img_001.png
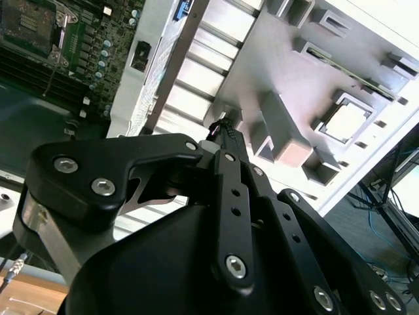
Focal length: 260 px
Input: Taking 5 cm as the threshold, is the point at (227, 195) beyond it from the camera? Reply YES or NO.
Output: YES
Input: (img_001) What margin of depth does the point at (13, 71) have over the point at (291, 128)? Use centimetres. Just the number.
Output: 7.8
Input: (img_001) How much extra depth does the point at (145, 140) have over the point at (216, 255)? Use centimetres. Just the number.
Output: 3.9
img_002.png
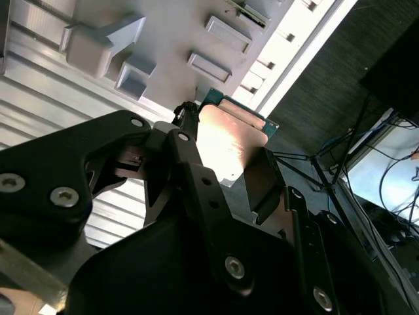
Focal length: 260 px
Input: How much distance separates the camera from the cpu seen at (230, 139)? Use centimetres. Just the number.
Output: 15.2
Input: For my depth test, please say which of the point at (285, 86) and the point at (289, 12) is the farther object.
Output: point at (285, 86)
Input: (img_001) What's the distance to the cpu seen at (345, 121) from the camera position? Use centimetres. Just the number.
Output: 35.4
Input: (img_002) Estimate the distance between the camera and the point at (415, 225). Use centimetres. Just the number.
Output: 155.5
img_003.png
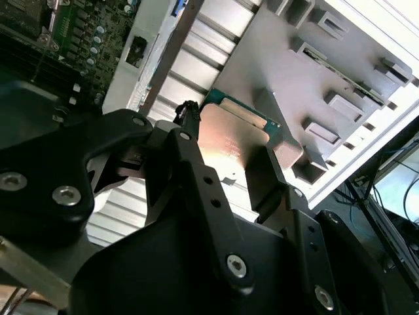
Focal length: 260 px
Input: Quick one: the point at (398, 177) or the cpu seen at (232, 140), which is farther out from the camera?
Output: point at (398, 177)
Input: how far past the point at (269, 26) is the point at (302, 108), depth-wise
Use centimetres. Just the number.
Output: 5.8
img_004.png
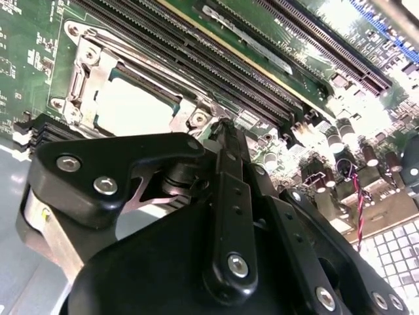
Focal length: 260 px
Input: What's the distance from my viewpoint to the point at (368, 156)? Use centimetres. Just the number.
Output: 15.9
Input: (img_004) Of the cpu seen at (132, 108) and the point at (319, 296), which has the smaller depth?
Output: point at (319, 296)
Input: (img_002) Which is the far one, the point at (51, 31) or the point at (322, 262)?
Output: point at (51, 31)
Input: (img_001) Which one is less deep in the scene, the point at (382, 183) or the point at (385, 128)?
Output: point at (385, 128)
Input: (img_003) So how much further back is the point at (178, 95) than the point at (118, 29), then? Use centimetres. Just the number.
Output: 6.6
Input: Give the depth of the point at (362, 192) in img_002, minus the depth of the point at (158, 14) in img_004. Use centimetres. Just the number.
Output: 128.3
